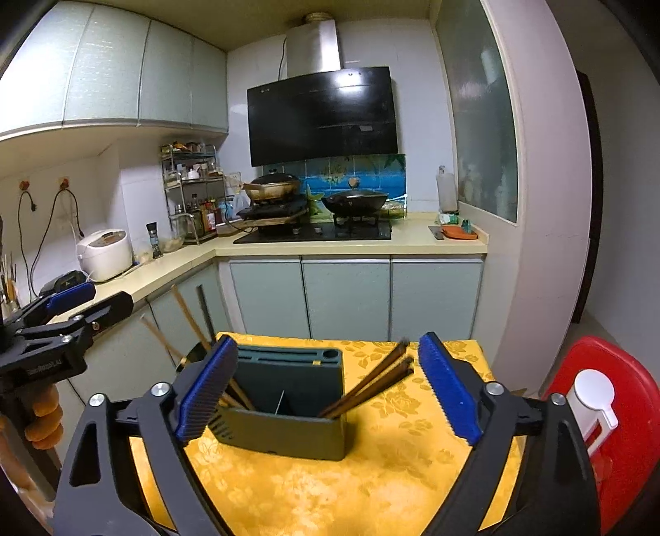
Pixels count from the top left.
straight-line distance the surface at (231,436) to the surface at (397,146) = 135.3 centimeters
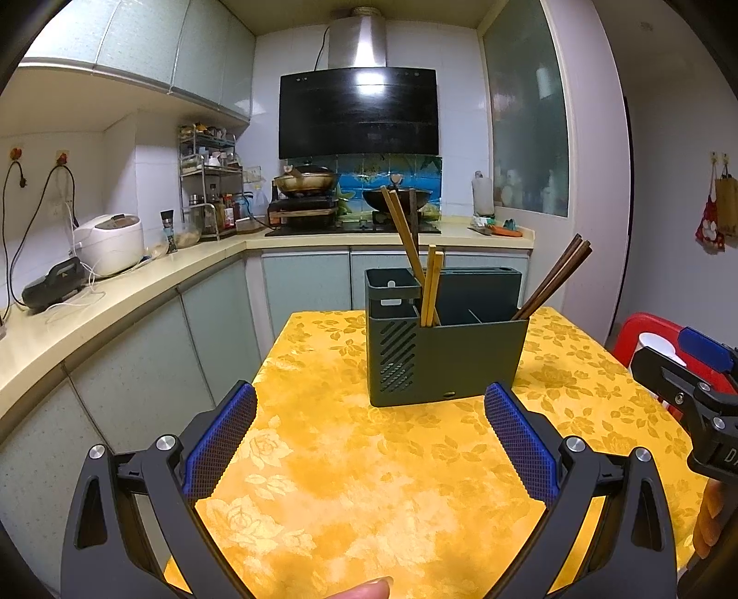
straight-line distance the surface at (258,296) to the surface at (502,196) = 131.6 centimeters
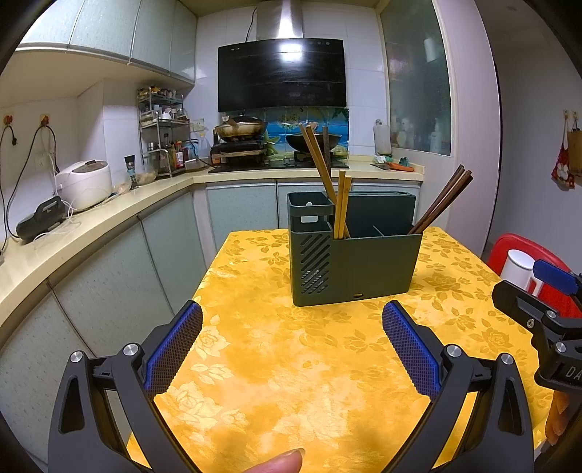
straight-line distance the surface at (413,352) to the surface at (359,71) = 175.2 centimeters
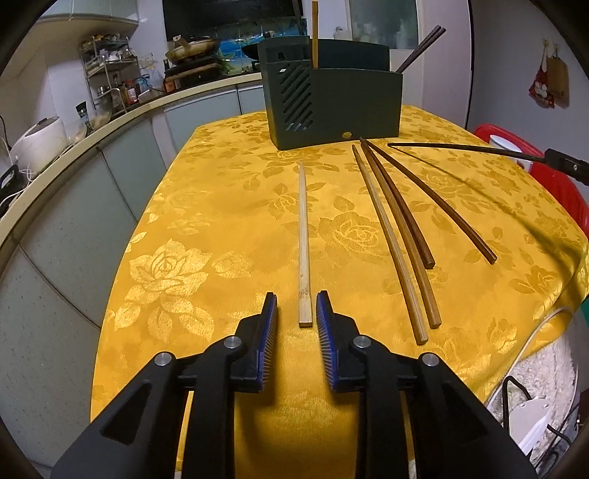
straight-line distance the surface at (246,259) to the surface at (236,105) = 99.0 centimeters
